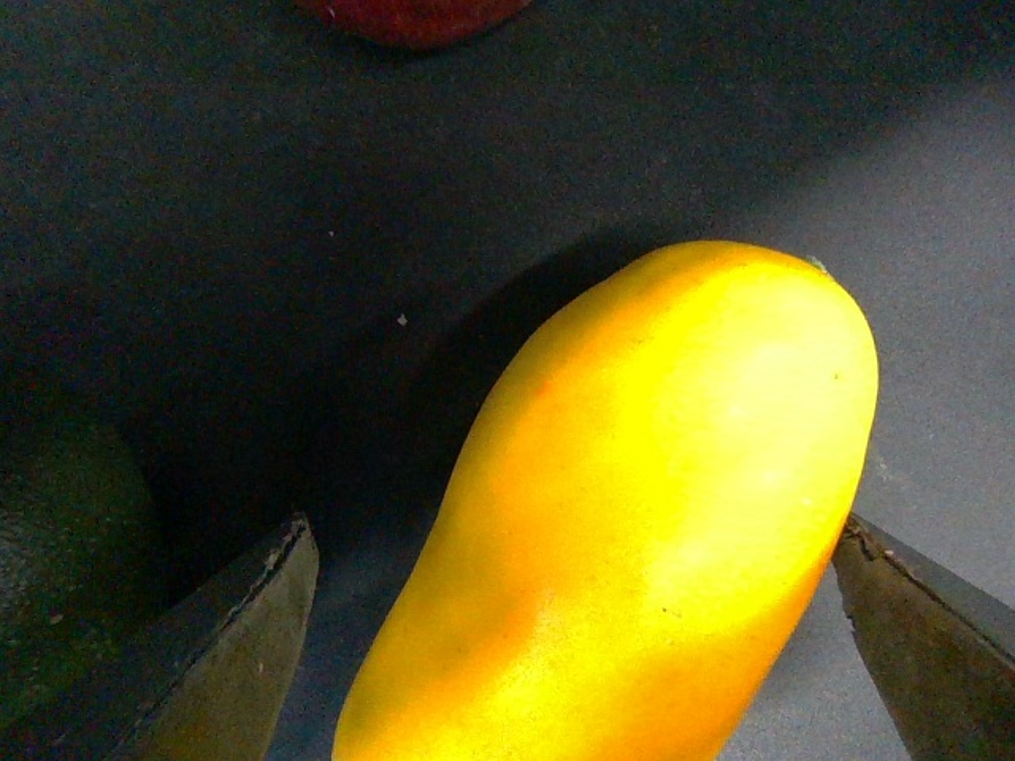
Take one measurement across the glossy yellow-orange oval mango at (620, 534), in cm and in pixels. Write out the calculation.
Actual span ≈ 5.7 cm
Edges: (459, 459), (799, 617)
Apparent span = √((799 - 459)² + (617 - 459)²) = 375 px
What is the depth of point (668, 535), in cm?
8.4
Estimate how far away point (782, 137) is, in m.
0.143
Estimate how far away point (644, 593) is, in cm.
8.3
